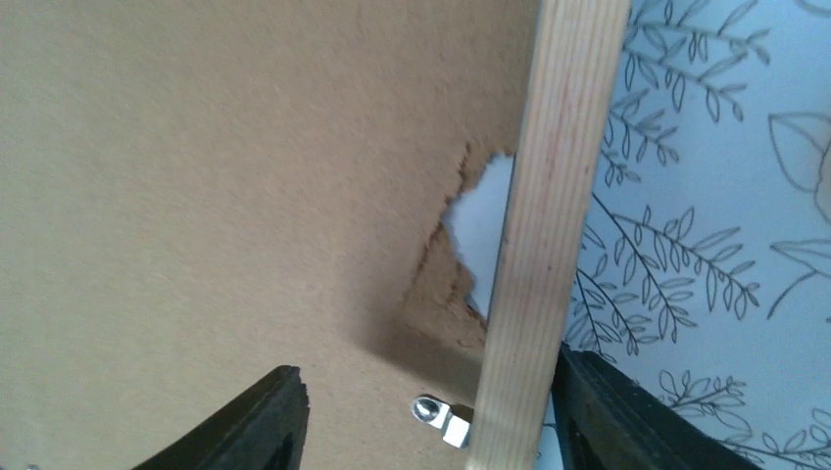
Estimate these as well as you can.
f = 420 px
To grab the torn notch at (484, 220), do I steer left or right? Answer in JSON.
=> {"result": "right"}
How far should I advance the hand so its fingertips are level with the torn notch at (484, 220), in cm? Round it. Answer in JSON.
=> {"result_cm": 2}
